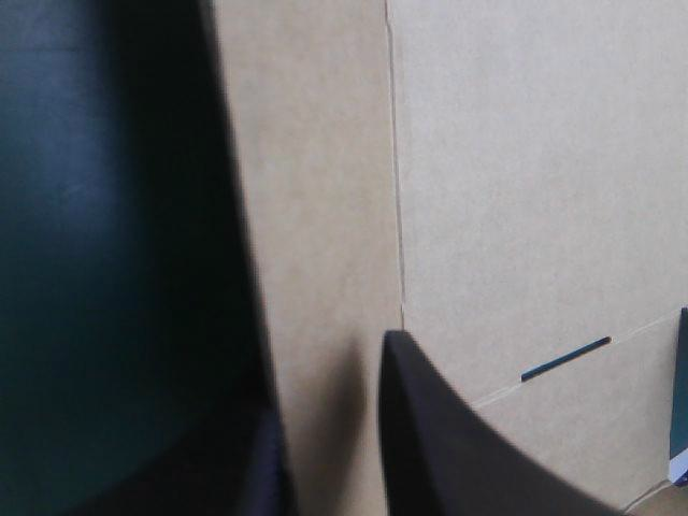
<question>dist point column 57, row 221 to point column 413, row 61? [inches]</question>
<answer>The distance of point column 57, row 221 from point column 413, row 61 is about 4.1 inches.</answer>
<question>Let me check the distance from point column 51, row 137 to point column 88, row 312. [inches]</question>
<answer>The actual distance between point column 51, row 137 and point column 88, row 312 is close to 1.6 inches.</answer>
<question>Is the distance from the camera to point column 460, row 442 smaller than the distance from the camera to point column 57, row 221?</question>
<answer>Yep.</answer>
